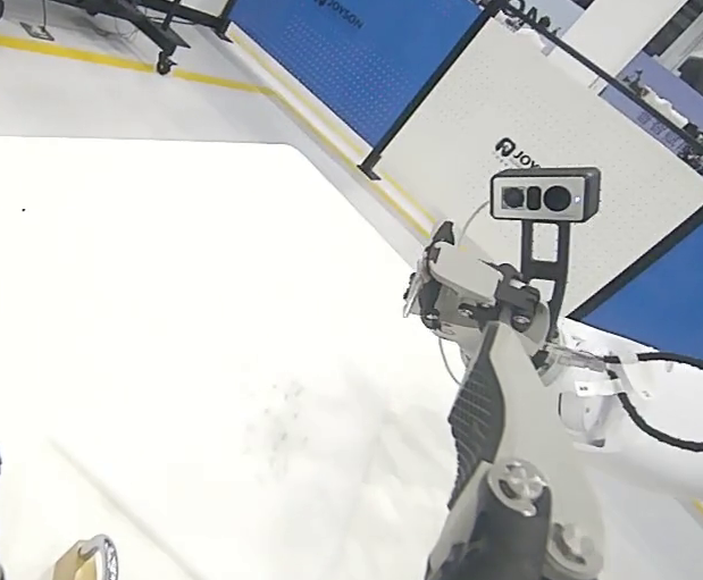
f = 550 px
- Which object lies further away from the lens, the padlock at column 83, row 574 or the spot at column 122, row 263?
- The spot at column 122, row 263 is the farther one.
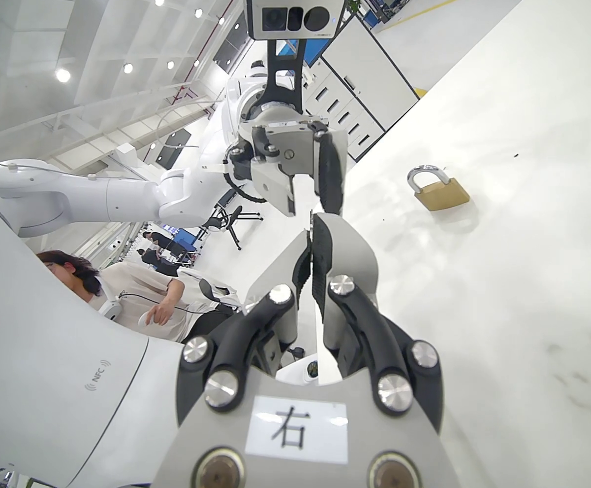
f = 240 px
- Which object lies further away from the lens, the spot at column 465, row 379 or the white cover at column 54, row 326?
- The white cover at column 54, row 326 is the farther one.
